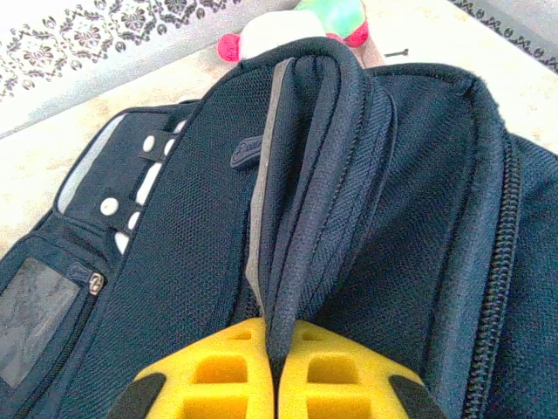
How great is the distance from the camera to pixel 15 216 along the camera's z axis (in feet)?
1.248

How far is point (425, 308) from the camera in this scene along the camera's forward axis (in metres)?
0.086

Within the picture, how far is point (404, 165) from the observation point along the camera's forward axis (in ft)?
0.359

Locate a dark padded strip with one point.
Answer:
[301,193]

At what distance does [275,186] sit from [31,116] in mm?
479

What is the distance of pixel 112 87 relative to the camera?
1.554 ft

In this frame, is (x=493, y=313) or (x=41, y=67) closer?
(x=493, y=313)

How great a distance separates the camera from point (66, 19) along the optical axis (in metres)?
0.384

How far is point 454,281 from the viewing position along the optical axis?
0.085 meters

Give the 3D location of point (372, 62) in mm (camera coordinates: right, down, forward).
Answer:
(135, -203, 463)

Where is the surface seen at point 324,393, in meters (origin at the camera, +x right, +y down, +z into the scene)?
(0.009, 0.031, 0.059)

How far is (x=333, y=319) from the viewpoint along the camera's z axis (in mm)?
98

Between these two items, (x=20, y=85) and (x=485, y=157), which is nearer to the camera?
(x=485, y=157)

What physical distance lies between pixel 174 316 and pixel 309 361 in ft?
0.208

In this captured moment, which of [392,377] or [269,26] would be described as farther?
[269,26]

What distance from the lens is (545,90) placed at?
46.6 cm

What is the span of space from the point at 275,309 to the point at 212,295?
0.153 feet

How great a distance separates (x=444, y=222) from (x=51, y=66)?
0.481m
